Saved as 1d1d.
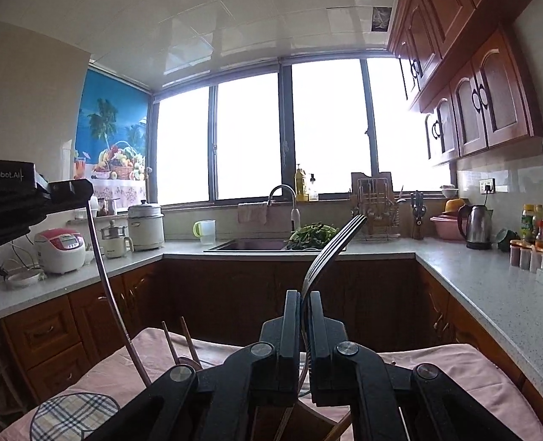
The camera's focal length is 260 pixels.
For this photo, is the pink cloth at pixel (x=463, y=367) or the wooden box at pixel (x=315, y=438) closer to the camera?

wooden box

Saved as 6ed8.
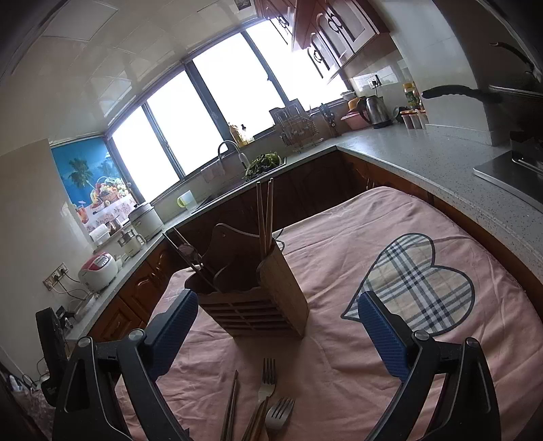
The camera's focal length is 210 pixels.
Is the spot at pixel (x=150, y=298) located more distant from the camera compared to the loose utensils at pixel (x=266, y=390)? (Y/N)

Y

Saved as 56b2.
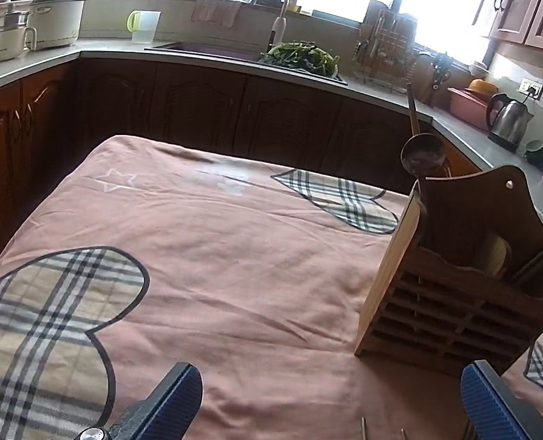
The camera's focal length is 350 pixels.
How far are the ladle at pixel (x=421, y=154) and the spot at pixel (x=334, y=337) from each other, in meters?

0.17

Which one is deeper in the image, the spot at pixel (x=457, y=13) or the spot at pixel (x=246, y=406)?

spot at pixel (x=457, y=13)

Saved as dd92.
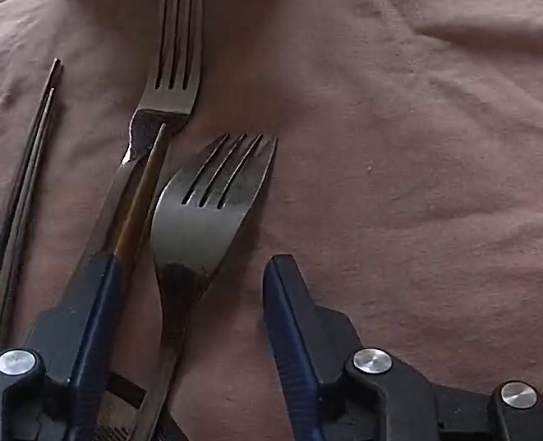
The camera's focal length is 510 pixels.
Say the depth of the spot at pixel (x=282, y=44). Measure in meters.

0.17

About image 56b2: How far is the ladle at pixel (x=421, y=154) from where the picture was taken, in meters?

0.23

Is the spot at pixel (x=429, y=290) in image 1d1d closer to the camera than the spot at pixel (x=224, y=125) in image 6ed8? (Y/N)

Y

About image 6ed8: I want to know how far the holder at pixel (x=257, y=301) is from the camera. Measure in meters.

0.26

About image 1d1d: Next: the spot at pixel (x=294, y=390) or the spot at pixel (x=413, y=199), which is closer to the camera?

spot at pixel (x=294, y=390)

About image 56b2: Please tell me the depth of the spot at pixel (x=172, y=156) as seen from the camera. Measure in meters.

0.52

